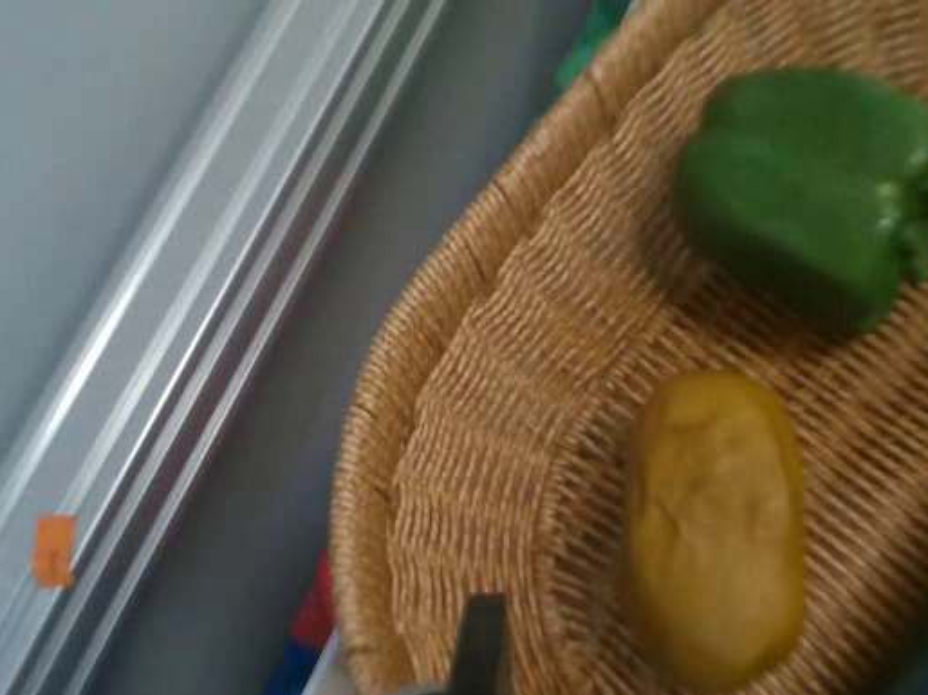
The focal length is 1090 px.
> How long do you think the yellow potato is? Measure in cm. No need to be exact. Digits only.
10
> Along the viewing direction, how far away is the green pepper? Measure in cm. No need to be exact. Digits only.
33
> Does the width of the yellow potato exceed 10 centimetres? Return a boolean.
false
